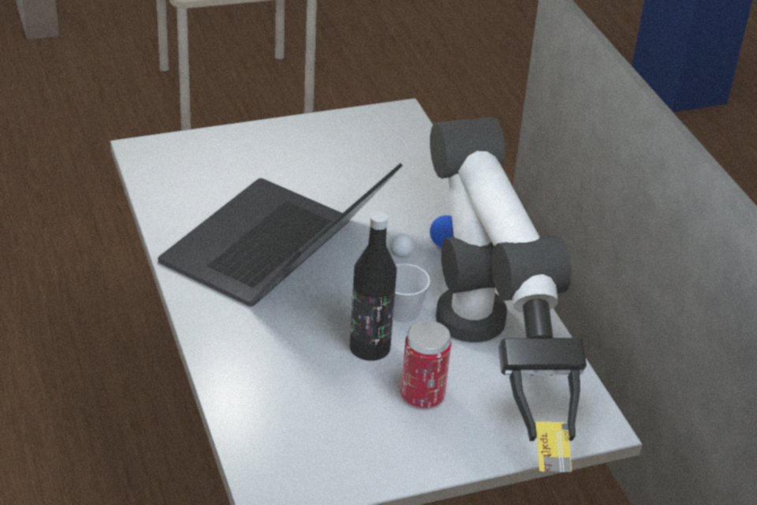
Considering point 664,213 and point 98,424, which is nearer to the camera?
point 664,213

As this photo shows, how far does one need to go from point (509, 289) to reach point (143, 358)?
134.7cm

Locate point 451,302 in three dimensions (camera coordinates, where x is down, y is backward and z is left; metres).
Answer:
(0.094, -2.672, -0.137)

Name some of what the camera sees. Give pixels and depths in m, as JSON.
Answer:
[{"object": "cup", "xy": [409, 292], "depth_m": 2.709}, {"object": "jar", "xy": [426, 364], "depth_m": 2.426}]

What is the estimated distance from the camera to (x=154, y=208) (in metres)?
2.907

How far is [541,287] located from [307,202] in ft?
2.245

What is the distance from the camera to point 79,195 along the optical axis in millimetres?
4011

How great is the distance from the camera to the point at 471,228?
2557 millimetres

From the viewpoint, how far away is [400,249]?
110.33 inches

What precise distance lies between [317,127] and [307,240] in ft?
1.396

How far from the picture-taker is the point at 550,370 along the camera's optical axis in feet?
7.831

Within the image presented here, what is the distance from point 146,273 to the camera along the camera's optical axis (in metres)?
3.759

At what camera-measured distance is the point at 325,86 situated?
14.872 feet

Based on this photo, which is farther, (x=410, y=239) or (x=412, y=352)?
(x=410, y=239)

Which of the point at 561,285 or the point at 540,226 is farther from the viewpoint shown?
the point at 540,226

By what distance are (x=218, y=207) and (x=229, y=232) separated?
10.1cm

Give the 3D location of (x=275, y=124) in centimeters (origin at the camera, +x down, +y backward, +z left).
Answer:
(-28.6, -317.4, 23.0)

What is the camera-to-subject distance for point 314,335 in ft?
8.632
